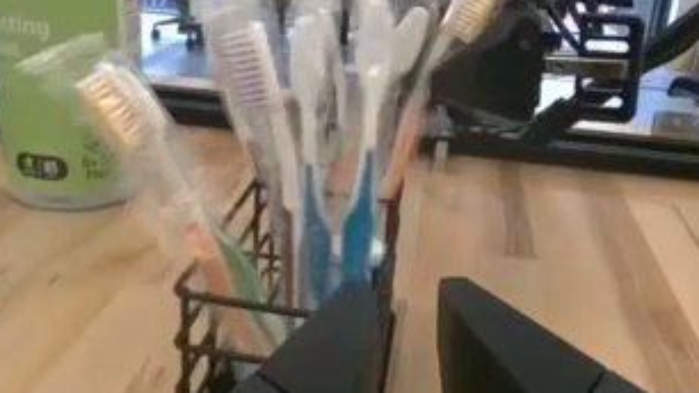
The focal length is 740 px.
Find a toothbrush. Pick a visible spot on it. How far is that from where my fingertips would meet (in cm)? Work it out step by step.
Where the fingertips would meet: at (414, 307), depth ≈ 11.0 cm
Toothbrush: at (311, 35), depth ≈ 26.6 cm
Forward = object depth − fingertip depth = 26.6 − 11.0 = 15.6 cm
Right of the fingertips ≈ -2.2 cm
Down from the fingertips ≈ -7.0 cm
Total distance = √(forward² + right² + down²) = √(15.6² + (-2.2)² + (-7.0)²) = 17.2 cm
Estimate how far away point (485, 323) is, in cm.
8.8
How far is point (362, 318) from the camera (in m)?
0.089
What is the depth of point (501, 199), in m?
0.635
